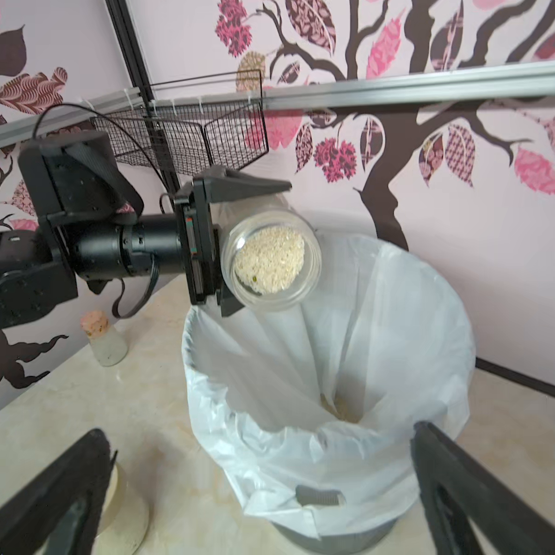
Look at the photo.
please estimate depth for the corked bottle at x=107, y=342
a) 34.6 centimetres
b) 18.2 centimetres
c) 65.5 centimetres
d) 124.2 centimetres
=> c
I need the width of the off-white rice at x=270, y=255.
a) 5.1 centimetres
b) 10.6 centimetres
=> a
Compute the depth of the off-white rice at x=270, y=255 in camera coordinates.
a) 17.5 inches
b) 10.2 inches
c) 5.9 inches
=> b
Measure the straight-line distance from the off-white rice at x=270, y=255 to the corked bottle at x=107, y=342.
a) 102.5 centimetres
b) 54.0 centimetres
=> b
